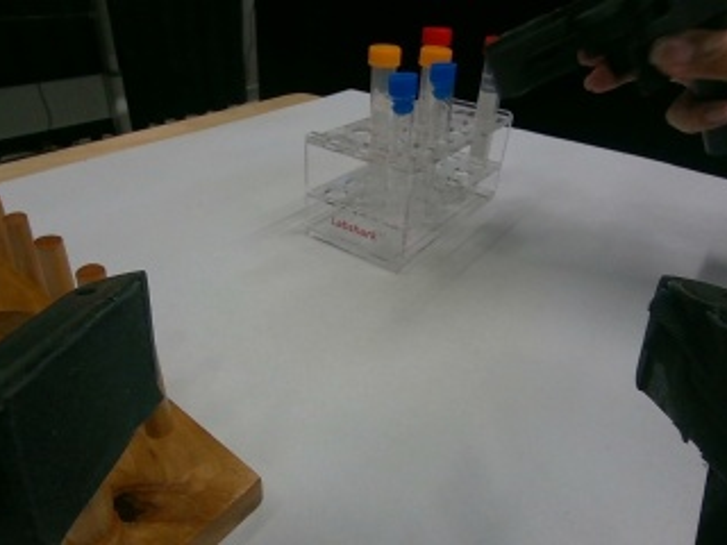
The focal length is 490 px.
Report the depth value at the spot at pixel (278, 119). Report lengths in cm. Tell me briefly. Somewhere near 58.4 cm.
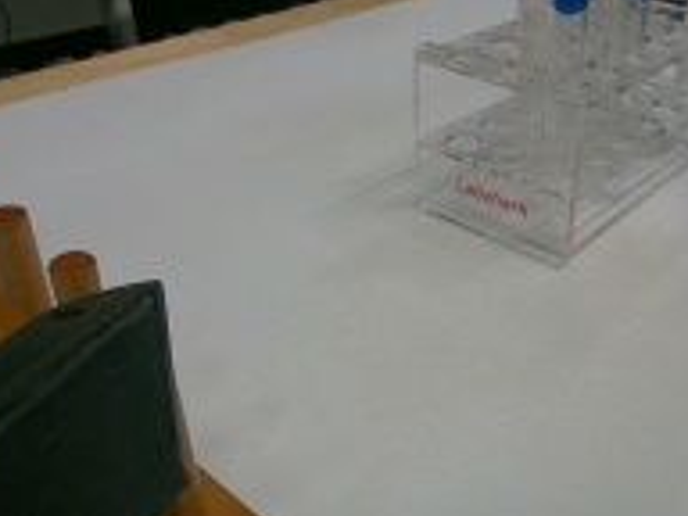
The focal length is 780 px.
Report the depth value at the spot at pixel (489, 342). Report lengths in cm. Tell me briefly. Somewhere near 26.9 cm.
